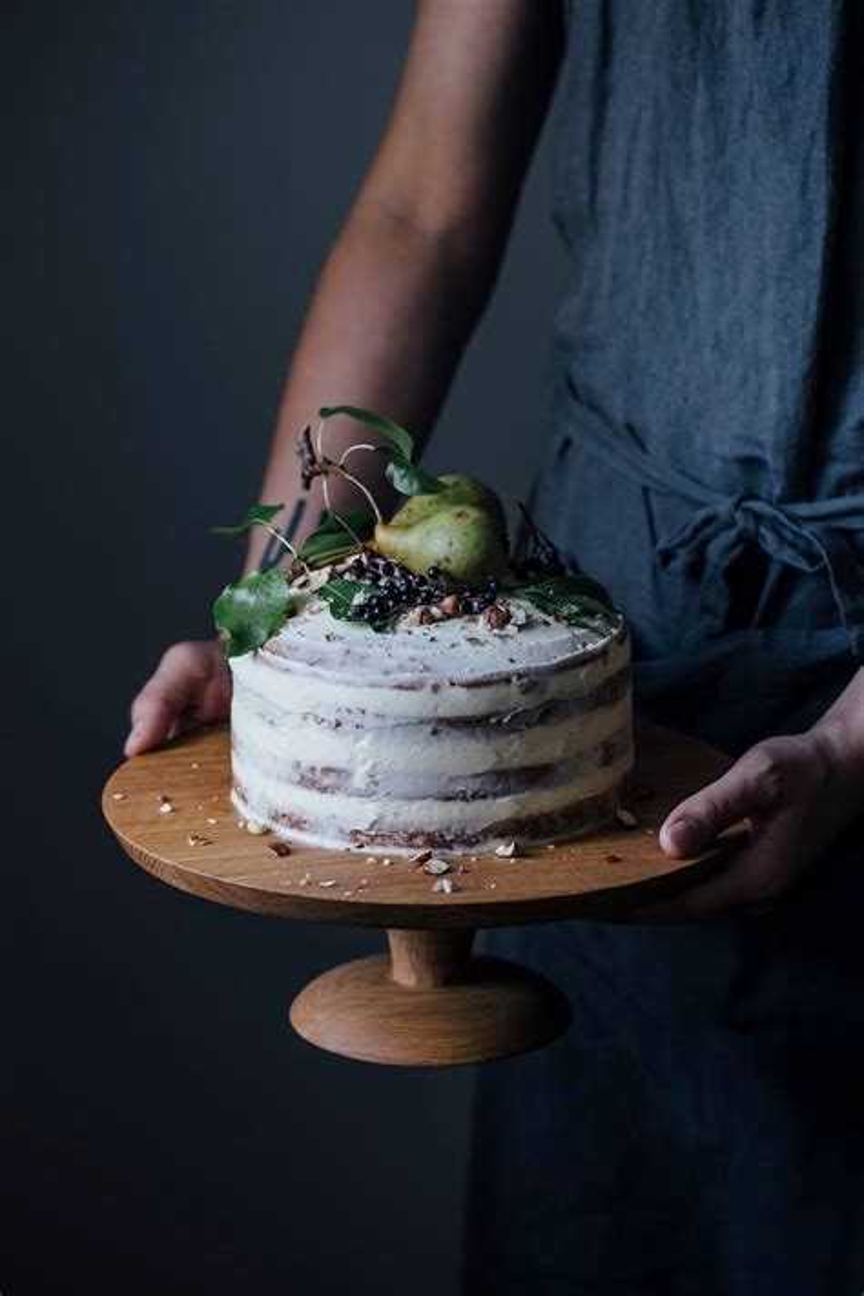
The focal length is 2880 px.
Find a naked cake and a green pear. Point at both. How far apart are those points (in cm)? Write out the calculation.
Naked cake: at (429, 693), depth ≈ 132.5 cm
Green pear: at (447, 544), depth ≈ 136.3 cm
Offset across the image ≈ 7.1 cm
Depth offset = 136.3 − 132.5 = 3.8 cm
Total distance = √(offset across the image² + depth offset²) = √(7.1² + 3.8²) = 8.1 cm
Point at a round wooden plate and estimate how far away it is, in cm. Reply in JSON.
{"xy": [403, 895], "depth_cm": 128.2}
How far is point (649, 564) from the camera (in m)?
1.580
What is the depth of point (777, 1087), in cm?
155.1
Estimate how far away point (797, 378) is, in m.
1.479
